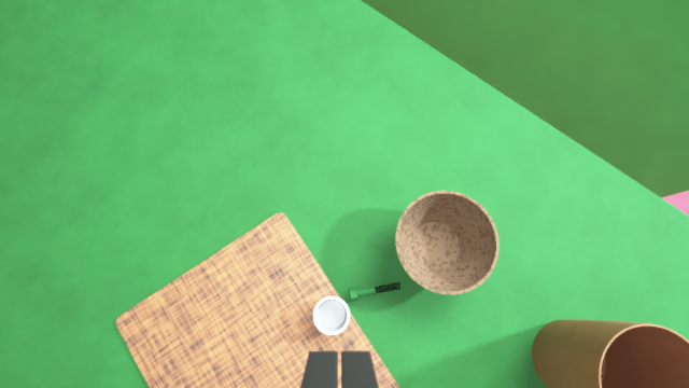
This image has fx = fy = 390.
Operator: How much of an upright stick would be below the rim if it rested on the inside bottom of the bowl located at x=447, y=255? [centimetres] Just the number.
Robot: 4.5
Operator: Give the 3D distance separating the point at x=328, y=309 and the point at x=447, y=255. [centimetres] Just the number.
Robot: 13.6
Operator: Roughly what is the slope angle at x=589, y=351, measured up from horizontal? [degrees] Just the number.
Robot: 89
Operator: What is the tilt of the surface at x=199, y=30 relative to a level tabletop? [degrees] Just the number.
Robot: 0
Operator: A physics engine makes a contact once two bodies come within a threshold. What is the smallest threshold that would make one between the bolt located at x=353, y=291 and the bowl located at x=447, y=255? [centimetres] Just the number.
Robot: 2.1
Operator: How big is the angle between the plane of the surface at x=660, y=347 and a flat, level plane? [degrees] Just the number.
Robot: 88
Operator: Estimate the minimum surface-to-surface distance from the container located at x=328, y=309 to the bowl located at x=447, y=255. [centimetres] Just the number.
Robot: 6.6
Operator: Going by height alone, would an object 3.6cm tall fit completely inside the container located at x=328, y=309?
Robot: no
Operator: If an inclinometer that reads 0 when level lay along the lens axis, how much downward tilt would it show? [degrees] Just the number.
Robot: 77
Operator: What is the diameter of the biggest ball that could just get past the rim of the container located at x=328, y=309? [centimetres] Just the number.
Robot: 3.0
